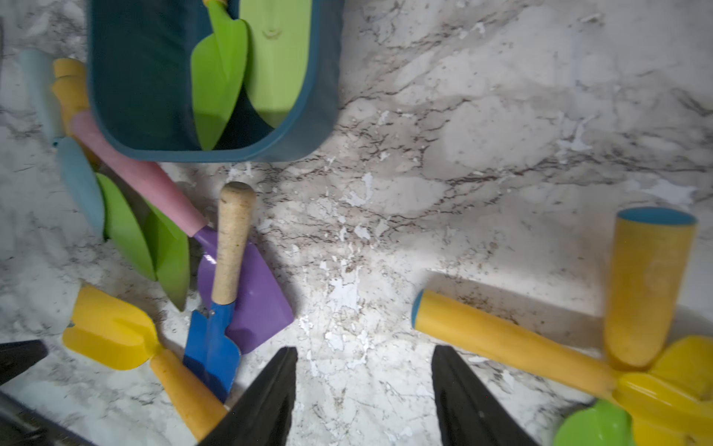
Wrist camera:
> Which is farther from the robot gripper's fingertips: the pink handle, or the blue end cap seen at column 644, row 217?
The pink handle.
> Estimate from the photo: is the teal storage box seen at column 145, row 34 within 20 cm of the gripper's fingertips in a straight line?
No.
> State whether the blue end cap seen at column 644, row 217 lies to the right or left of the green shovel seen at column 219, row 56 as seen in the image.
Right.
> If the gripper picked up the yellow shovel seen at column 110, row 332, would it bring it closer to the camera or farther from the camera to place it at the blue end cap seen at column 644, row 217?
Closer.
